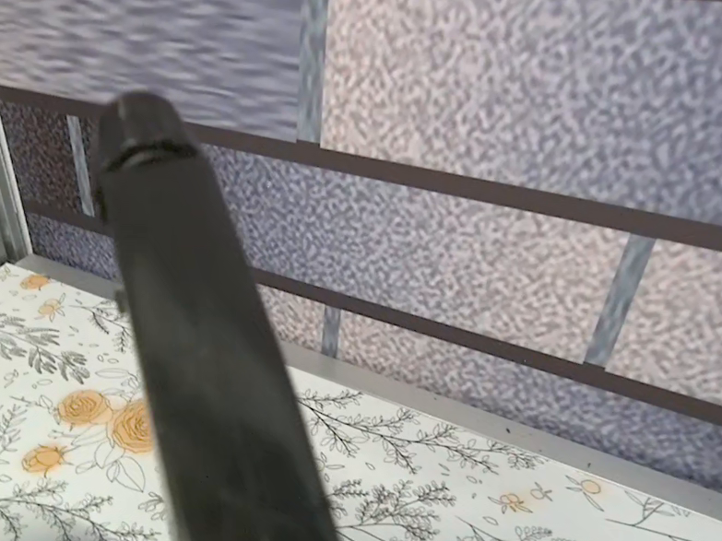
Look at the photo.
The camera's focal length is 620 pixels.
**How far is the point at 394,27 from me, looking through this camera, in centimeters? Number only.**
32.2

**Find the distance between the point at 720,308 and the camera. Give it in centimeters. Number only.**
32.6

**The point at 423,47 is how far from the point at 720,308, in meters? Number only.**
0.180

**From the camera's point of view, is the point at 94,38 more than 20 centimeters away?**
Yes.

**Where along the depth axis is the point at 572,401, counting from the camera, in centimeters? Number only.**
37.1

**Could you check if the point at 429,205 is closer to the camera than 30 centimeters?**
No.

